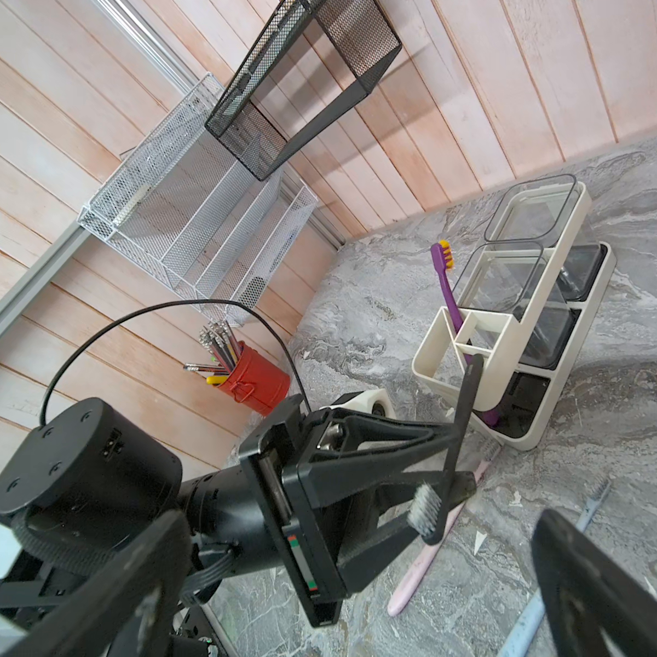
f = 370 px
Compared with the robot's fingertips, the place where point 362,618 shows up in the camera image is lower.
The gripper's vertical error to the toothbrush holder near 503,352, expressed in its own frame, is 7.1 cm down.
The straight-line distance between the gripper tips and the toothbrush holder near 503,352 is 24.9 cm.
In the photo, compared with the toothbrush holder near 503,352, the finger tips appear lower.
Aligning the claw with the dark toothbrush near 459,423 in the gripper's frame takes 4.9 cm right and 4.1 cm down.
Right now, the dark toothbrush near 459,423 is 10.9 cm from the gripper tips.
